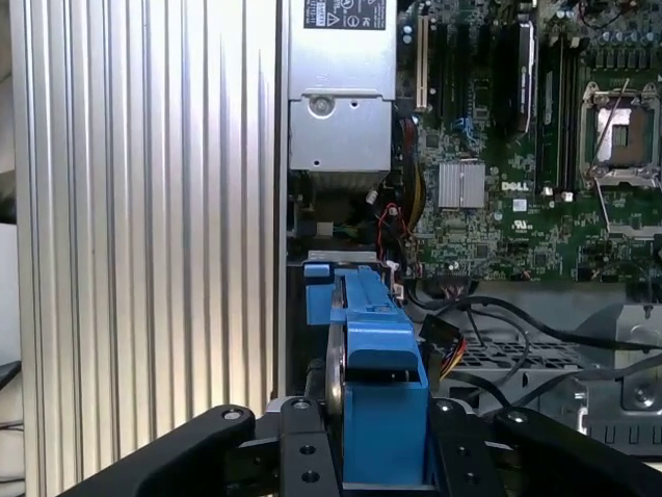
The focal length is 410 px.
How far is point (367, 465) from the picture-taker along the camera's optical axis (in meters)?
0.105

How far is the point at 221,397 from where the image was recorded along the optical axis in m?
0.425

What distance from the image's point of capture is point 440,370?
0.239 m

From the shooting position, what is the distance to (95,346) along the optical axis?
1.400 feet

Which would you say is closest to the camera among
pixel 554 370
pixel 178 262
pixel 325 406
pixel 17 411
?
pixel 325 406

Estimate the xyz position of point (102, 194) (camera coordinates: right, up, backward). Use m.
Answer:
(-0.235, 0.055, -0.420)

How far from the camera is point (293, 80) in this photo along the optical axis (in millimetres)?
252

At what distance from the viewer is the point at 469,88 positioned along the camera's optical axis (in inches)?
15.66

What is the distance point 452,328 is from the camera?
0.264 m

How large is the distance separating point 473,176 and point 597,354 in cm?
18.8

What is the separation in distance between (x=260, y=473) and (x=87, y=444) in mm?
428

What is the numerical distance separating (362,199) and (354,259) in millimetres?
143

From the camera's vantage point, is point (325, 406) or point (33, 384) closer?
point (325, 406)

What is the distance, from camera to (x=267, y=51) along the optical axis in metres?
0.420

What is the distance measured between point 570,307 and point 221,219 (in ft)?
1.208

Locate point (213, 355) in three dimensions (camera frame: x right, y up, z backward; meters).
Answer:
(-0.122, -0.111, -0.425)

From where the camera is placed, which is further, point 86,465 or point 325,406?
point 86,465

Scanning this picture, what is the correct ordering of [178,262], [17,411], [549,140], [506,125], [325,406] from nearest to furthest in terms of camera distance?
1. [325,406]
2. [506,125]
3. [549,140]
4. [178,262]
5. [17,411]

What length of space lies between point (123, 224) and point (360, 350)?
0.385 meters

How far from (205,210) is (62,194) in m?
0.150

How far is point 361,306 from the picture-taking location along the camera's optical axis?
14.3 centimetres

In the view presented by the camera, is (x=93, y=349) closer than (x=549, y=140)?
No

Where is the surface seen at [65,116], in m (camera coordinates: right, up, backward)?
(-0.272, 0.135, -0.419)
